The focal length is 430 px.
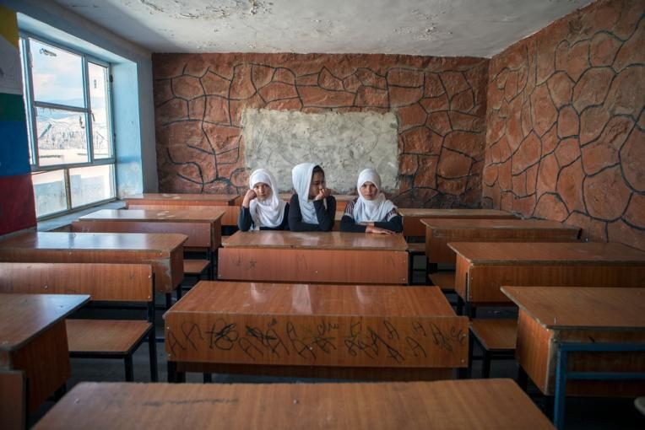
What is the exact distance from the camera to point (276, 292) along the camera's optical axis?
1.85 m

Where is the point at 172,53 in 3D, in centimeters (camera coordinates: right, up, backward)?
(-179, 193, -518)

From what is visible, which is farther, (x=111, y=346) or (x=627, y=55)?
(x=627, y=55)

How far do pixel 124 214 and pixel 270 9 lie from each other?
207 cm

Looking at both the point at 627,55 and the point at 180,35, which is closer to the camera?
the point at 627,55

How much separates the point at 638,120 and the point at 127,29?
13.9 ft

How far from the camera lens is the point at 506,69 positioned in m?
4.65

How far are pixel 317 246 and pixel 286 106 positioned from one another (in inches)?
124

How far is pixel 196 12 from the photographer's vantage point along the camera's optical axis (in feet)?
11.7

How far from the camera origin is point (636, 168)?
2701mm

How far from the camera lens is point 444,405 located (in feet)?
3.36

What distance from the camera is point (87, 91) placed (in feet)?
14.4

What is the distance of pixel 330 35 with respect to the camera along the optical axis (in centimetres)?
429

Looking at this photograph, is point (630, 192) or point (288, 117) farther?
point (288, 117)

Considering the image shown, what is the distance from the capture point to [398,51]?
4977 mm

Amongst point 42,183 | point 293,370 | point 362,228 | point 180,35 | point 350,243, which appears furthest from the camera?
point 180,35

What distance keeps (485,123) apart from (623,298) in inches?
150

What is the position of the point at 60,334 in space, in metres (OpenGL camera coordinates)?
(-0.96, -0.44, -1.59)

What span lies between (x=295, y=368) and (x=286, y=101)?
4122 mm

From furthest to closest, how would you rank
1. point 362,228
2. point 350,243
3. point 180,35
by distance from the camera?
point 180,35, point 362,228, point 350,243

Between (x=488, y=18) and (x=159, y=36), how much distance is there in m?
3.13

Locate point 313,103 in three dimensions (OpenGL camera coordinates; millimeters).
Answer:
(-107, 1351, -5246)

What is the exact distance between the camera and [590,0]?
10.2ft
